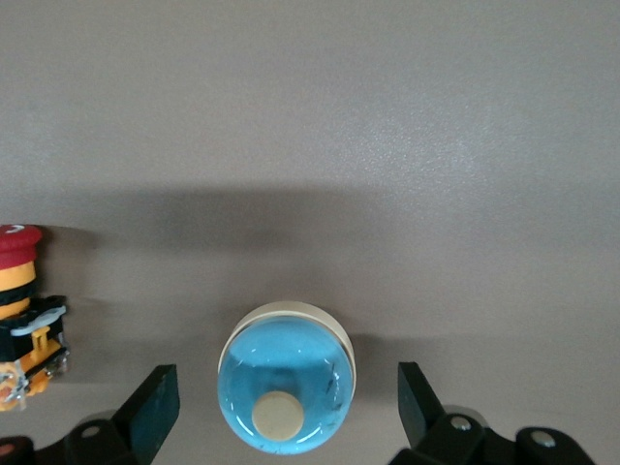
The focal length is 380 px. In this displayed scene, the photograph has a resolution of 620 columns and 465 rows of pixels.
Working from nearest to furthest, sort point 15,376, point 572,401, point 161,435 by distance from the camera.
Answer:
point 161,435
point 15,376
point 572,401

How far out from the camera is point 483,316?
0.176 m

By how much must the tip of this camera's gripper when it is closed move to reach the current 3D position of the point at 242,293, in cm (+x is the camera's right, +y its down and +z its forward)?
(-2.2, -3.2, 1.5)

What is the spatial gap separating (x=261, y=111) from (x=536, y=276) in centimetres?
14.7

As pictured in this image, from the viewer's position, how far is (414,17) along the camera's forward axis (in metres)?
0.159

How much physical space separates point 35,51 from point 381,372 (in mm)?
217

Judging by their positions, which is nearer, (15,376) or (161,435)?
(161,435)

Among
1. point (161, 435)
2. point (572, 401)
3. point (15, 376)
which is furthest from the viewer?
point (572, 401)

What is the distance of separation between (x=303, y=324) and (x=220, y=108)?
10.2 centimetres

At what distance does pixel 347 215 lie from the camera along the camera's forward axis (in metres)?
0.172

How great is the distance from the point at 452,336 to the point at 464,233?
0.050 m

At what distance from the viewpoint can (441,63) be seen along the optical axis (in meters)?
0.161

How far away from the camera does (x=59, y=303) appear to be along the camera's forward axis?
175mm

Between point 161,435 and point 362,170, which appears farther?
point 362,170

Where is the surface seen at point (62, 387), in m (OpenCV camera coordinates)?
(-0.126, 0.078, 0.188)

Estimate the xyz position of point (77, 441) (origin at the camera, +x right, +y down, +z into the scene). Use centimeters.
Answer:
(-6.3, 5.5, 9.9)

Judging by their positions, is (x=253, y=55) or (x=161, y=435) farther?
(x=253, y=55)

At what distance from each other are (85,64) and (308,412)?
0.586 ft

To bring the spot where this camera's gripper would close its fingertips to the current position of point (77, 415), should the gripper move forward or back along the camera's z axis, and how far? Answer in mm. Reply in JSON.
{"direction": "forward", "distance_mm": 26}

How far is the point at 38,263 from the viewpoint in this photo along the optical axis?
0.179 meters

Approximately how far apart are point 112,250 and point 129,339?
0.147ft

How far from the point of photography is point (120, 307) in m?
0.181

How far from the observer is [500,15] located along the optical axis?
158mm

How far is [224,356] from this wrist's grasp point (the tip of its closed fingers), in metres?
0.031

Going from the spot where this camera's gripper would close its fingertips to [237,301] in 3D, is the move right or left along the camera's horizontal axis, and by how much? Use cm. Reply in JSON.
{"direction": "left", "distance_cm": 2.5}

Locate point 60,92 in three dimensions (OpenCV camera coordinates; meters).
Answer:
(-0.114, -0.064, 0.168)

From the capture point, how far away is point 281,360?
0.149 m
